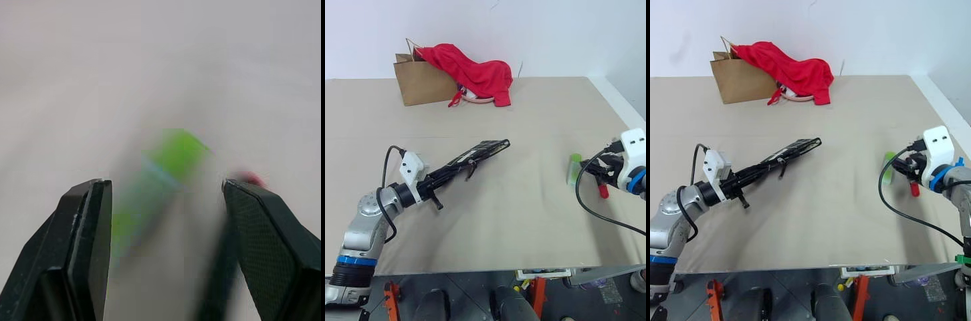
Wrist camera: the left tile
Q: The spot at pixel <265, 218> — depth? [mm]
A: 72
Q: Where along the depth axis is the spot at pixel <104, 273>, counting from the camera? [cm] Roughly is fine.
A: 7
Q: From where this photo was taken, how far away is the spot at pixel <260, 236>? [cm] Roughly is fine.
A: 7
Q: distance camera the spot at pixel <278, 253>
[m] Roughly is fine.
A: 0.07
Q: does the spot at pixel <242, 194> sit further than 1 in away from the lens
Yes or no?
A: Yes.
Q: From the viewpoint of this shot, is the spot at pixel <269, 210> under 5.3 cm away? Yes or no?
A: No.
